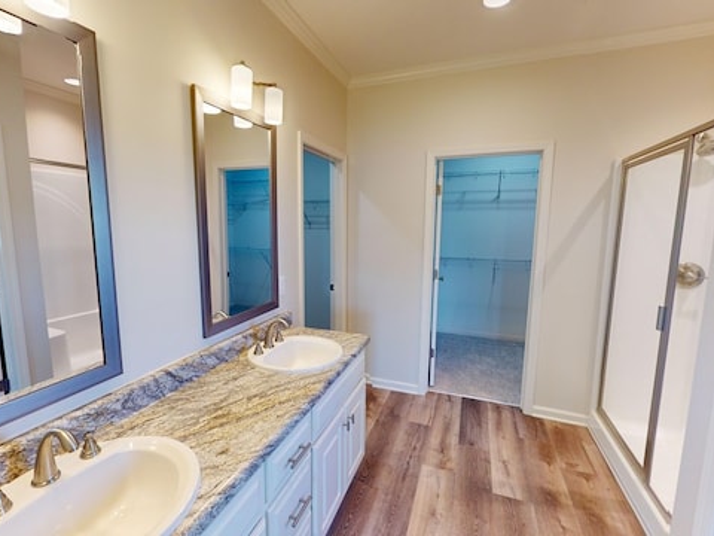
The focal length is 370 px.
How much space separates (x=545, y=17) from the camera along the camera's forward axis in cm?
222

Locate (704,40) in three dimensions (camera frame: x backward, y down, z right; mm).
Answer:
(-2363, -1362, 2071)

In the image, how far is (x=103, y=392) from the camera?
3.83ft

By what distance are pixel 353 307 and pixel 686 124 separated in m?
2.59

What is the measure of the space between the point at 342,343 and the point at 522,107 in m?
2.13

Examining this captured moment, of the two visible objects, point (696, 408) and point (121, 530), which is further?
point (696, 408)

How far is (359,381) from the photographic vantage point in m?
2.05

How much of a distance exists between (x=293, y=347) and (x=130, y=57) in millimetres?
1464

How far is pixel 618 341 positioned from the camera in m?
2.63

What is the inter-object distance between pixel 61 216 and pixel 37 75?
391 mm

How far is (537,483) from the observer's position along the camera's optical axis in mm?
2226

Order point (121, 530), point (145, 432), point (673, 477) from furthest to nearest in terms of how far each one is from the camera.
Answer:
1. point (673, 477)
2. point (145, 432)
3. point (121, 530)

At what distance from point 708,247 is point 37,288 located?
3315mm

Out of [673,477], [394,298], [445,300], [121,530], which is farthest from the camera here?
[445,300]

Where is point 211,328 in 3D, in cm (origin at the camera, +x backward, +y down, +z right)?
(-164, 27, -66)

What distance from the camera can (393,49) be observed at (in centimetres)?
257

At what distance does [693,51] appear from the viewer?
2388 mm

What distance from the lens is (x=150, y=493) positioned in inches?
39.5

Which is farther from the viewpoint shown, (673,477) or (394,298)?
(394,298)

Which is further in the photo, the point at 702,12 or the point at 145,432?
the point at 702,12

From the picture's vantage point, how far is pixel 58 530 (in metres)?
0.87

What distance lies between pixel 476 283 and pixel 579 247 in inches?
89.2

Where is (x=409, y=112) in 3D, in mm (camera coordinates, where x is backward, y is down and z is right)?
(-2974, -1234, 405)
